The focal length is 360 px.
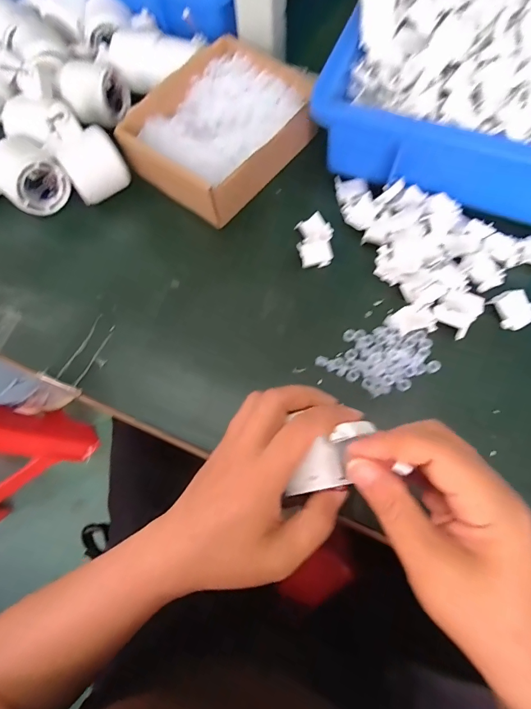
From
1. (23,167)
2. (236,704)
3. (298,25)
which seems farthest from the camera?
(298,25)

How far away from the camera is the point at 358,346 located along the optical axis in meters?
0.310

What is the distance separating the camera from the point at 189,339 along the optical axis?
15.98 inches

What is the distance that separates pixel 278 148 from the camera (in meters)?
0.351

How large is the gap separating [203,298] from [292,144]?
182 mm

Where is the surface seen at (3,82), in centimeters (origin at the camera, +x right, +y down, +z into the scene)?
(-29.1, -30.1, 39.7)

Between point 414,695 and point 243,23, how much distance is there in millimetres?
684

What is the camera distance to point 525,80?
11.92 inches

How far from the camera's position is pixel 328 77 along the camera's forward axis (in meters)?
0.308

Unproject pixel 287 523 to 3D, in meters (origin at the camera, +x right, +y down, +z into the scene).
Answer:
(0.013, 0.105, 0.221)

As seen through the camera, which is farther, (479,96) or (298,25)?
(298,25)

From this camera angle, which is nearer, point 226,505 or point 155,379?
point 226,505

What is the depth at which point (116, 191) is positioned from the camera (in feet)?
1.247

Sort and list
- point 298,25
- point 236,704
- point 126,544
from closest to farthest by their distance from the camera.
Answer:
1. point 126,544
2. point 236,704
3. point 298,25

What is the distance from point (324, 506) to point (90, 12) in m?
0.576

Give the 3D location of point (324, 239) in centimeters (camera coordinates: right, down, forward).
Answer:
(5.6, -11.1, 34.3)

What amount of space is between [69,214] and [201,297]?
0.551 ft

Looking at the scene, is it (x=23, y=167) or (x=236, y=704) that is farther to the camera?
(x=23, y=167)

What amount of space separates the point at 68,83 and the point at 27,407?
0.765m

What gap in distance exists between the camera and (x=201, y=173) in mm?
358

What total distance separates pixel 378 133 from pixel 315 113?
2.39 inches

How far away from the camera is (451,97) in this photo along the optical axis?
0.977 feet

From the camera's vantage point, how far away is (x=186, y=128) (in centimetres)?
37.8
